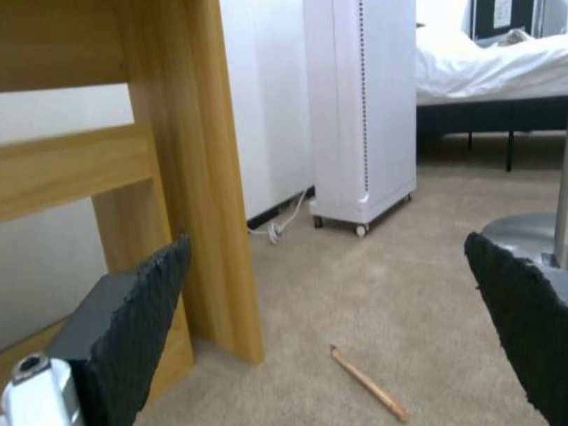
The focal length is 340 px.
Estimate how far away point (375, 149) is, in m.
1.42
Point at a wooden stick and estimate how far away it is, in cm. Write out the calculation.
Position in the image: (359, 375)
Opposite edges: (330, 348), (408, 420)
Size in pixels = sqrt((408 - 330)**2 + (420 - 348)**2) = 106 px
Physical size ~ 24.4 cm
Distance = focal length * physical size / size in pixels = 340 * 24.4 / 106 = 78.3 cm
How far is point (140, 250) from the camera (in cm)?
87.9
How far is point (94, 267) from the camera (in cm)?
114.6
